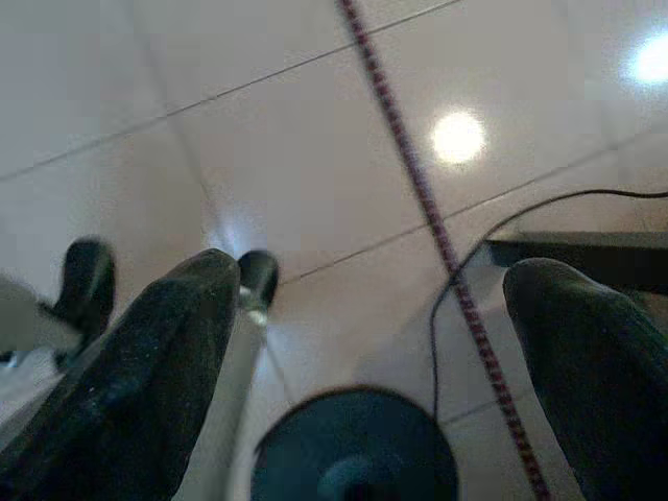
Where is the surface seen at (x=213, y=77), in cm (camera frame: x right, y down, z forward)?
(-18.2, -25.0, 62.6)

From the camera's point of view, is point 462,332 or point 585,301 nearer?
point 585,301

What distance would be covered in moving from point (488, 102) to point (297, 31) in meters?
0.32

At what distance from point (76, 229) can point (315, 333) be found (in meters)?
0.39

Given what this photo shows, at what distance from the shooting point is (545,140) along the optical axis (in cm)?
66.3

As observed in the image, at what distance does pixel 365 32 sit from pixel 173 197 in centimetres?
38.6

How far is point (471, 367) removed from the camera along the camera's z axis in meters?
0.66

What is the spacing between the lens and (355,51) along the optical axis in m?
0.64

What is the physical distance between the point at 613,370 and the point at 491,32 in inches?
28.13

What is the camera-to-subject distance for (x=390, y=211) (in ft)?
2.13

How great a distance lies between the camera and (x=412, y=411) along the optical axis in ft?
2.12

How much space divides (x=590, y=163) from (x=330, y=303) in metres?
0.47

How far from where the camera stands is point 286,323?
25.53 inches

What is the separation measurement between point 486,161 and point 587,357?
0.64 m

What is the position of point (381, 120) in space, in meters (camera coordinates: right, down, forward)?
(0.072, -0.191, 0.643)

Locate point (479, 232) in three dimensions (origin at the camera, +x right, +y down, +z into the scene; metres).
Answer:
(0.228, -0.019, 0.657)

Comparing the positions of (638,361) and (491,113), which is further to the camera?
(491,113)

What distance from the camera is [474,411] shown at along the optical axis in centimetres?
66.0

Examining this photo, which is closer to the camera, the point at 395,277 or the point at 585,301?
the point at 585,301

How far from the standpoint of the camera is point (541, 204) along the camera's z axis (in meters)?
0.66

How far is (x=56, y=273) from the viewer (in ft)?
2.04
